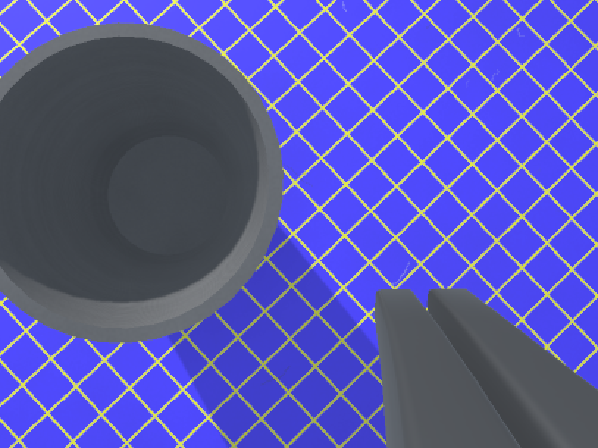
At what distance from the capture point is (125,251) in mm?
181

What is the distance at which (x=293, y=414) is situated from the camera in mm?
204

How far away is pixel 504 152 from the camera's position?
0.211 meters

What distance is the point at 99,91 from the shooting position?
5.59 inches

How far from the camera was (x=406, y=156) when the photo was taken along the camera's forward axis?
0.679ft

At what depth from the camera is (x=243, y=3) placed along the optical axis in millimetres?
200
